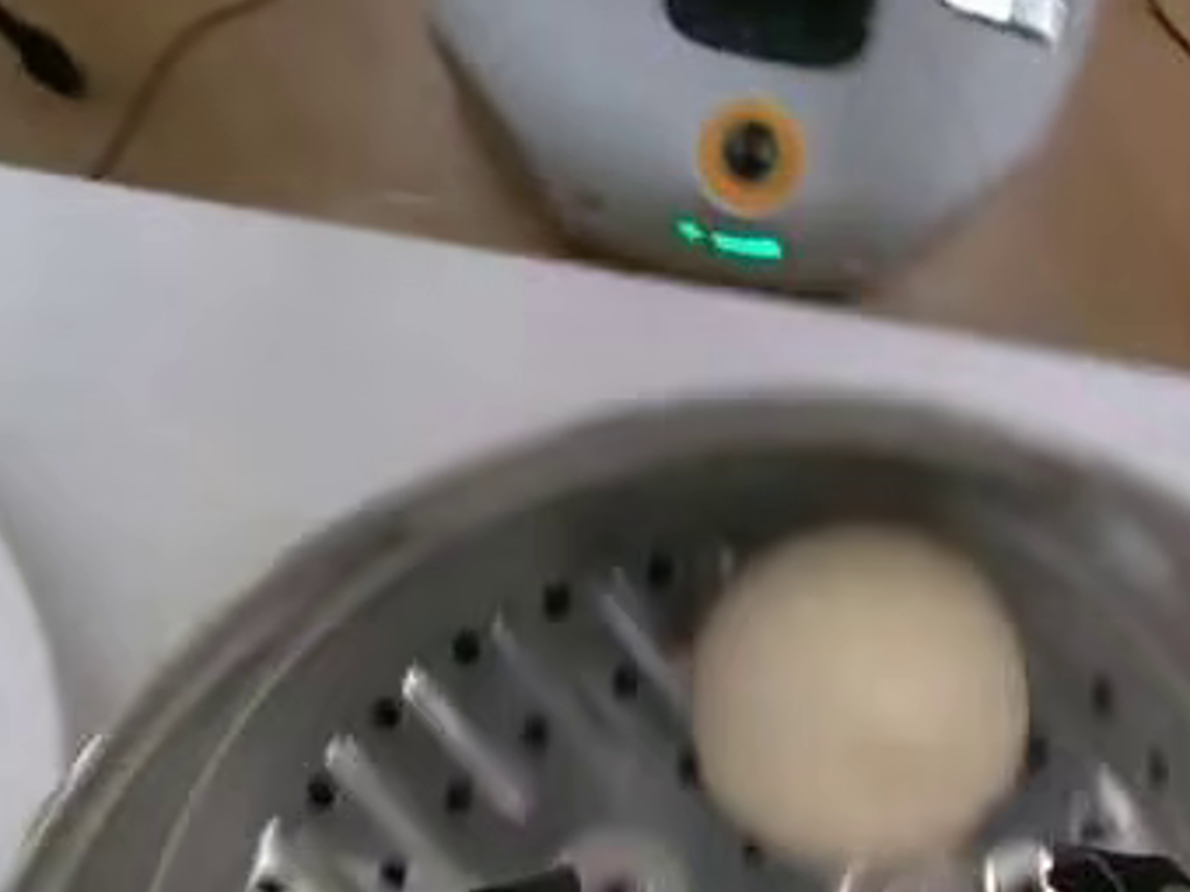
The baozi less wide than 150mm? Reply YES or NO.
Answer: YES.
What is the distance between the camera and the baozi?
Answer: 234mm.
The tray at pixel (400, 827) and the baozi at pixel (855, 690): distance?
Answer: 110mm.
